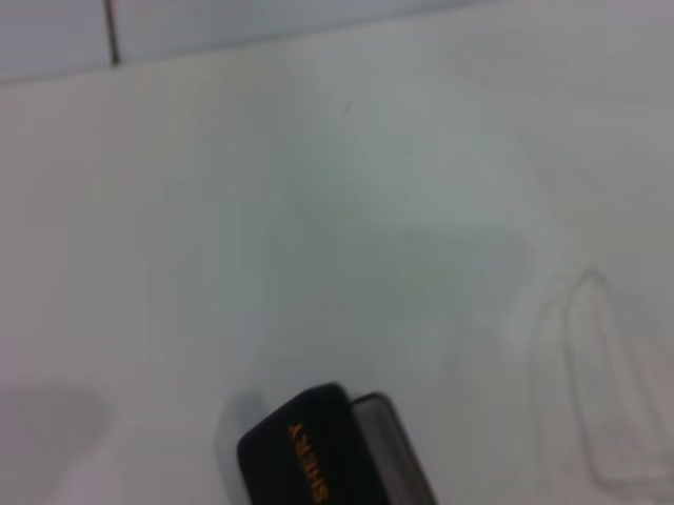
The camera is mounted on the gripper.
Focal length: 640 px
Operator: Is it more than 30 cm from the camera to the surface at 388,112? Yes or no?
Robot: Yes
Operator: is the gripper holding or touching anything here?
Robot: No clear grip or contact visible
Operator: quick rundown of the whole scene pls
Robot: A blurry view of a mostly bare, pale surface with soft shadows. A dark object with lettering and a grey part beside it is cut off by the bottom edge, and a faint thin looped outline shows at the right. A lighter strip with a dark vertical line runs along the top.
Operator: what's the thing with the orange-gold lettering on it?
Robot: Black blocky object, exact type unclear
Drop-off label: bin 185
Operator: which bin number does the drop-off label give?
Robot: The label says bin 185.
